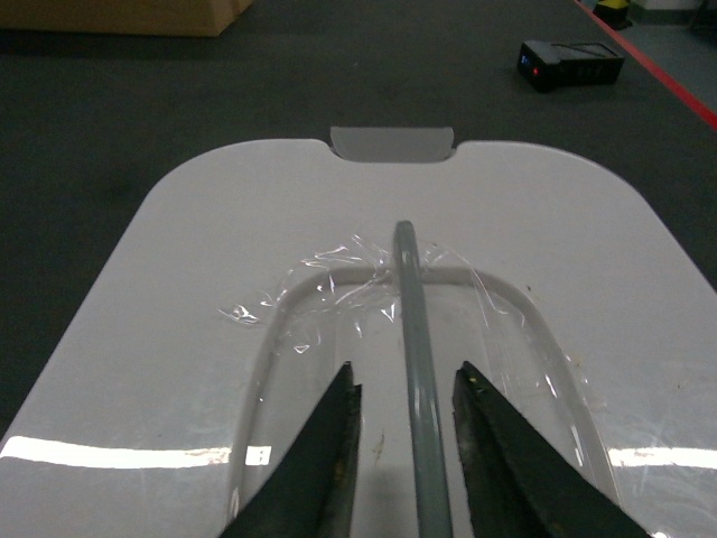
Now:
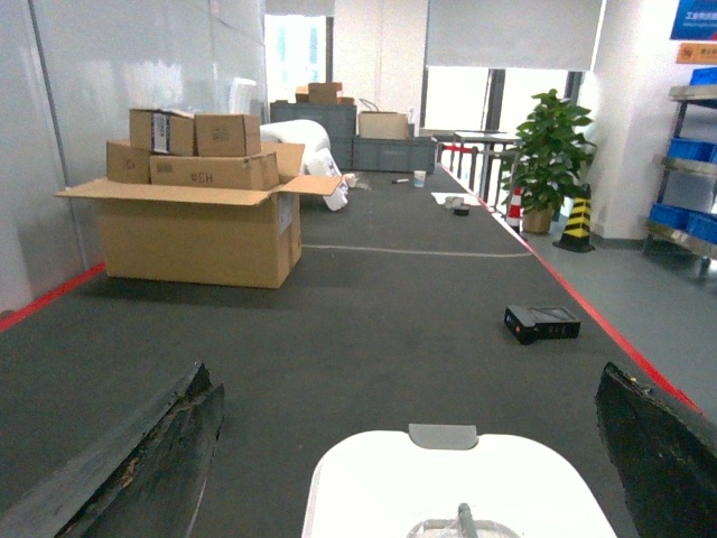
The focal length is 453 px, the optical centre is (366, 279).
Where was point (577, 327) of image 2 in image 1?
[618, 67]
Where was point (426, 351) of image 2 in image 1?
[407, 101]
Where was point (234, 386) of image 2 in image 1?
[141, 146]
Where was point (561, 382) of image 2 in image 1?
[589, 134]
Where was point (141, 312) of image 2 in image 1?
[27, 66]
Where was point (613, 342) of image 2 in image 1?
[664, 87]
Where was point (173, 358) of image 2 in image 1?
[62, 117]
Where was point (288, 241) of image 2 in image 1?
out of view
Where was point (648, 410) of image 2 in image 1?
on the gripper
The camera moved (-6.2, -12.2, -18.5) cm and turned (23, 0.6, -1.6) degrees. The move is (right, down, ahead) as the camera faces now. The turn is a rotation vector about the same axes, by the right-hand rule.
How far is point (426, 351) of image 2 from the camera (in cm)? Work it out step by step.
Match in image 1: (407, 101)
Lens distortion: small
Corrected for the turn = (407, 101) rotated by (-23, -0.6, 1.6) degrees = (402, 292)
Shift in y = 292 − 351 = -59 px
Pixels from centre = 292 − 279 = 13 px
Depth = (focal length × move down − pixels from centre × move ahead) ÷ shift = (453 × (-12.2) − 13 × (-18.5)) ÷ (-59) = (-5526.6 − (-240.5)) ÷ (-59) = -5286.1 ÷ (-59) = 89.6 cm
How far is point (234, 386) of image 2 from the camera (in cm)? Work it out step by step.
Match in image 1: (141, 146)
Lens distortion: small
Corrected for the turn = (141, 146) rotated by (-23, -0.6, 1.6) degrees = (145, 325)
Shift in x = 145 − 234 = -89 px
Pixels from centre = 145 − 366 = -221 px
Depth = (focal length × move right − pixels from centre × move ahead) ÷ shift = (453 × (-6.2) − (-221) × (-18.5)) ÷ (-89) = (-2808.6 − 4088.5) ÷ (-89) = -6897.1 ÷ (-89) = 77.5 cm
